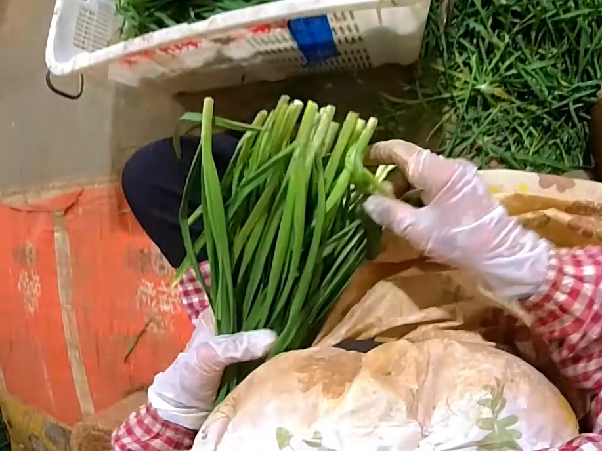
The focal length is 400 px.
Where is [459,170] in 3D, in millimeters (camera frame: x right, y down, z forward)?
(105, -37, 252)

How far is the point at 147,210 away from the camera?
0.432 metres

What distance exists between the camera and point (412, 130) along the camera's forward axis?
0.758m

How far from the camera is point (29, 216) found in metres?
1.070

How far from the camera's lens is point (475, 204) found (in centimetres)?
24.2

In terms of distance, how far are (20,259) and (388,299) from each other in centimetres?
126.4

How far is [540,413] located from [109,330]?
3.338 ft

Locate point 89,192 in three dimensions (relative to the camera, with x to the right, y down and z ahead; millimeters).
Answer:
(-573, -87, 974)

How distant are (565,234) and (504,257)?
0.146 m

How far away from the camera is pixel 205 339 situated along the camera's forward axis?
0.314m

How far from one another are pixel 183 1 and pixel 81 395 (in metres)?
1.097

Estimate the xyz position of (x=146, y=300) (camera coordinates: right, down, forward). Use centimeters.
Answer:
(-38.3, 18.2, 92.4)

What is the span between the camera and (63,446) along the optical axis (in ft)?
3.485

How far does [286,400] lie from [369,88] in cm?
69.6

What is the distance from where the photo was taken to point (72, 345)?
3.335 feet

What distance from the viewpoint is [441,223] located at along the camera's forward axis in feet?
0.831

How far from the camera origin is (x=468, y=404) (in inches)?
7.41

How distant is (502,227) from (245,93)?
870 mm
